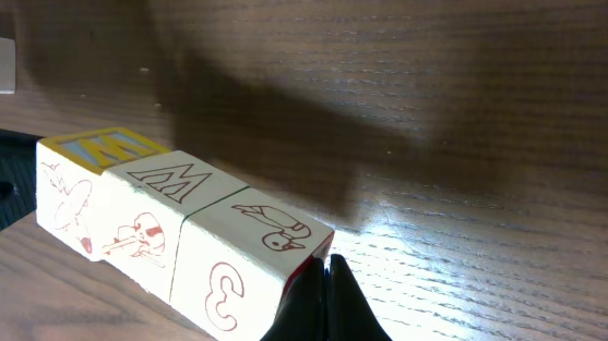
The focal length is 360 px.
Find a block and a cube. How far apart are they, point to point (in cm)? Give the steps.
Block: at (250, 241), depth ≈ 8.5 cm
Cube: at (73, 156), depth ≈ 10.4 cm
Offset in the image plane ≈ 6.0 cm
Depth offset = 10.4 − 8.5 = 1.9 cm
Total distance = √(offset in the image plane² + depth offset²) = √(6.0² + 1.9²) = 6.3 cm
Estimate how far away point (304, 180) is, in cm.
13.8
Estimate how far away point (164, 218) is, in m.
0.09
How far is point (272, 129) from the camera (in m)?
0.14
